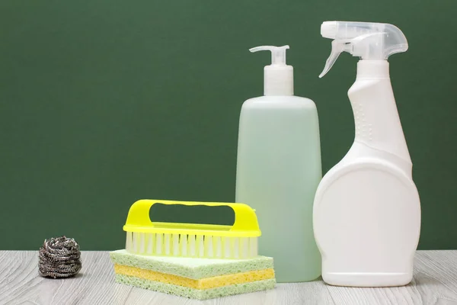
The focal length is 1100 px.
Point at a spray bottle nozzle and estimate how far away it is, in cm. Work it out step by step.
Pixel: (362, 40)
Endpoints: (322, 36), (406, 40)
Size in the image = √((406 - 322)² + (40 - 36)²) = 84 px
True size ≈ 8.7 cm
Distance = focal length × true size / size in the image = 1100 × 8.7 / 84 = 113.9 cm
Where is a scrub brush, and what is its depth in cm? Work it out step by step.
Pixel: (192, 233)
Endpoints: (123, 229), (257, 236)
Size in the image = √((257 - 123)² + (236 - 229)²) = 134 px
True size ≈ 13.5 cm
Distance = focal length × true size / size in the image = 1100 × 13.5 / 134 = 110.8 cm
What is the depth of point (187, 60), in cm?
134.0
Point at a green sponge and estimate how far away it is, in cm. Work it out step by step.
Pixel: (190, 264)
Endpoints: (113, 261), (271, 268)
Size in the image = √((271 - 113)² + (268 - 261)²) = 158 px
True size ≈ 15.5 cm
Distance = focal length × true size / size in the image = 1100 × 15.5 / 158 = 107.9 cm
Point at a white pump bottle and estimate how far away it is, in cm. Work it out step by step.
Pixel: (368, 172)
Endpoints: (368, 284), (370, 24)
Size in the image = √((370 - 368)² + (284 - 24)²) = 260 px
True size ≈ 26.5 cm
Distance = focal length × true size / size in the image = 1100 × 26.5 / 260 = 112.1 cm
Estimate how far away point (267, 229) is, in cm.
114.2
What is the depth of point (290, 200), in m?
1.139
